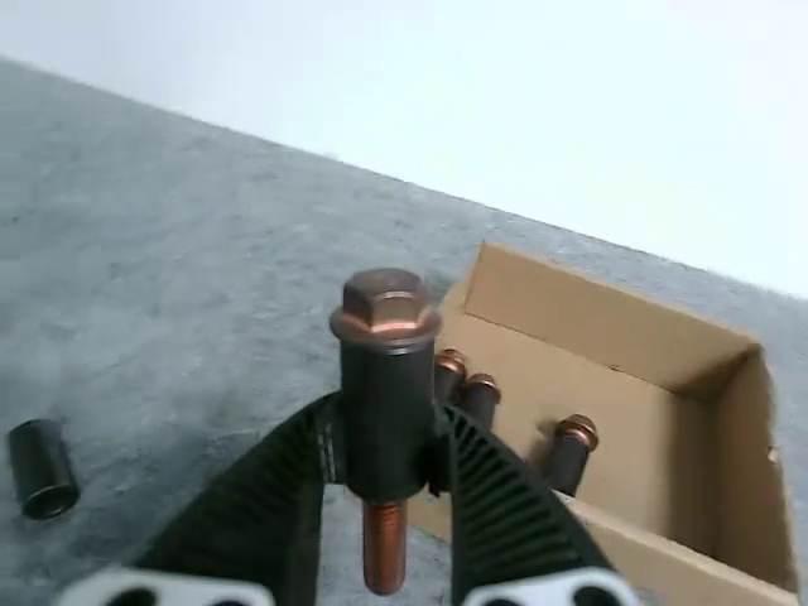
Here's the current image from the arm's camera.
- Please tell me how long the loose black sleeve is. Answer in meters.
- 0.037 m.
- Do you think the cardboard box or the loose black sleeve is closer to the camera?
- The loose black sleeve.
